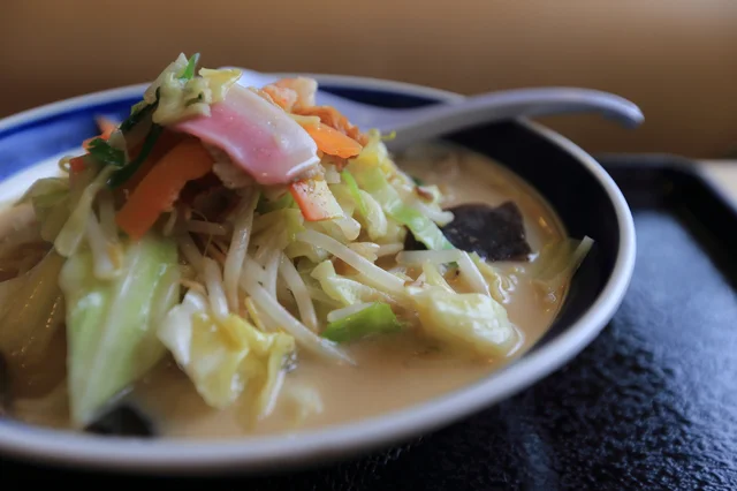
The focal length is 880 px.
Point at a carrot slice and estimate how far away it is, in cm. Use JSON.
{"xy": [162, 187], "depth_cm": 24.6}
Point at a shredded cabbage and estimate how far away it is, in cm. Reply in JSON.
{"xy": [114, 322], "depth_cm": 23.2}
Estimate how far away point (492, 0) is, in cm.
45.4
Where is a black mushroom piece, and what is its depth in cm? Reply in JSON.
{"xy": [485, 232], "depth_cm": 31.3}
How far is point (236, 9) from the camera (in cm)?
44.5
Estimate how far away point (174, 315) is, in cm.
24.0
